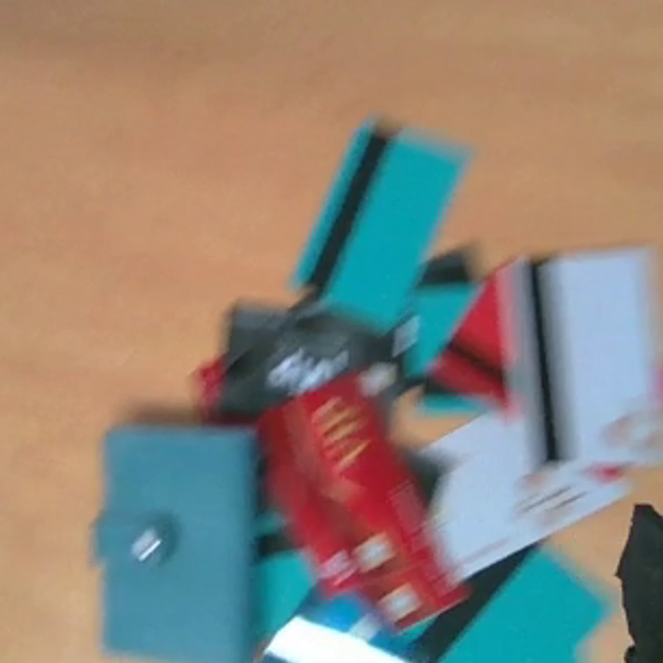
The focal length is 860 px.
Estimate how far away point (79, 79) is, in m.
0.456
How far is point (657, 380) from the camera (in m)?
0.338
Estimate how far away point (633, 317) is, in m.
0.344
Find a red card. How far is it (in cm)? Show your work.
Pixel: (328, 449)
Edges: (299, 398), (409, 624)
Apparent size = √((409 − 299)² + (624 − 398)²) = 251 px
True size ≈ 10.6 cm
Distance from the camera = focal length × true size ÷ apparent size = 860 × 10.6 ÷ 251 = 36.3 cm
